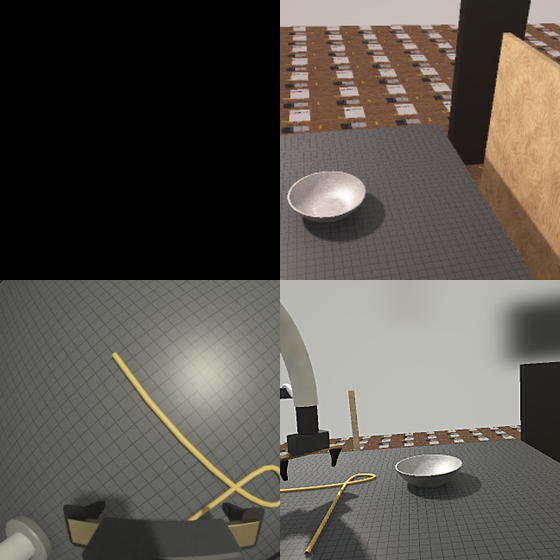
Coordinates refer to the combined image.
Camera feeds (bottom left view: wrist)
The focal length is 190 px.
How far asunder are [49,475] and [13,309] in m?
0.293

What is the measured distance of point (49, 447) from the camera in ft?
0.779

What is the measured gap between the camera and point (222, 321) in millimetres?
202

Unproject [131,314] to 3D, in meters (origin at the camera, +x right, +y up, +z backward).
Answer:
(-0.014, 0.135, -0.221)

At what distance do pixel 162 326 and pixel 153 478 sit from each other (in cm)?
18.1

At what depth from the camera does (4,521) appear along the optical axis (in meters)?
0.258

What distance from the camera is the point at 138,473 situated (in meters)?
0.217

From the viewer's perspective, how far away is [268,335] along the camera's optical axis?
0.191 metres

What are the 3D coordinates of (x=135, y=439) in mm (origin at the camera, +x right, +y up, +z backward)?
(-6, -22, -218)

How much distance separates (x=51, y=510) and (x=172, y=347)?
0.274m

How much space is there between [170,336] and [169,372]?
4.6 cm

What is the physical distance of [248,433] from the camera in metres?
0.196

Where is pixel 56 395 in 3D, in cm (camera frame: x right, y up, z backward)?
(-11.1, 3.1, -23.6)

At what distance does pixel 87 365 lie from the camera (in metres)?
0.229

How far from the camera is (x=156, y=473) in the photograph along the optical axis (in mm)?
214

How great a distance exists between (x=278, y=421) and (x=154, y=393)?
6.15 inches

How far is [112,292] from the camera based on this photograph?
0.742 feet
